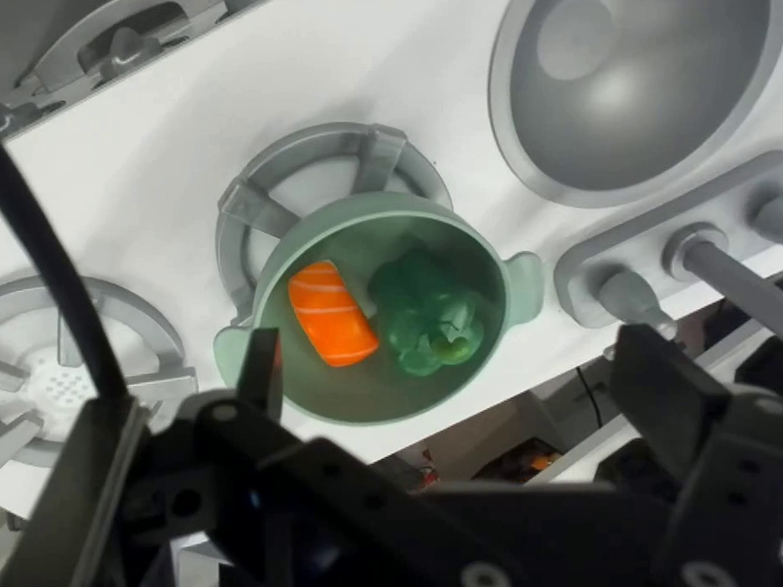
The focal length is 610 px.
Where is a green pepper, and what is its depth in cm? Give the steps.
Location: (420, 299)
Edges: (381, 340), (466, 287)
Size in pixels = √((466 - 381)² + (340 - 287)²) = 100 px
Real size ≈ 4.6 cm
Distance from the camera = focal length · real size / size in pixels = 610 · 4.6 / 100 = 28.1 cm
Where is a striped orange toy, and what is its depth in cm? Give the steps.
Location: (332, 315)
Edges: (301, 269), (358, 362)
Size in pixels = √((358 - 301)² + (362 - 269)²) = 109 px
Real size ≈ 5.3 cm
Distance from the camera = focal length · real size / size in pixels = 610 · 5.3 / 109 = 29.7 cm
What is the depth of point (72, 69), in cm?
37.1
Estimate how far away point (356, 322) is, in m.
0.29
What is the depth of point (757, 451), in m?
0.09
